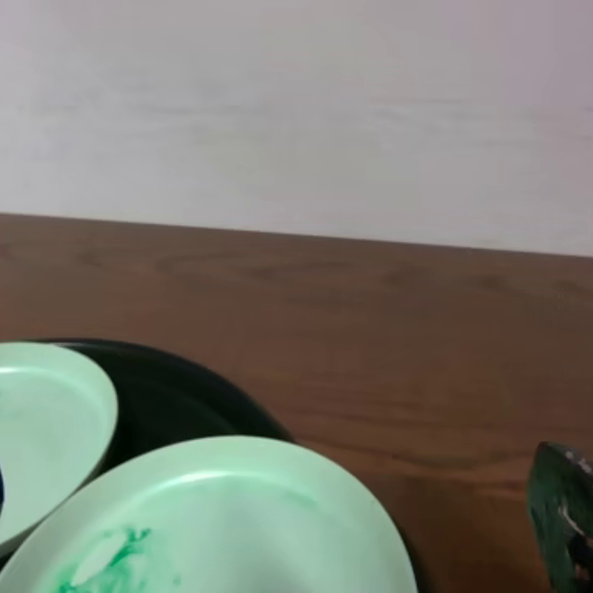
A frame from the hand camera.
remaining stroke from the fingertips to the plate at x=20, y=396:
0.230 m
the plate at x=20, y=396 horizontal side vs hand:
Left
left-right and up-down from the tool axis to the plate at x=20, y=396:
Left: 0.163 m / down: 0.144 m
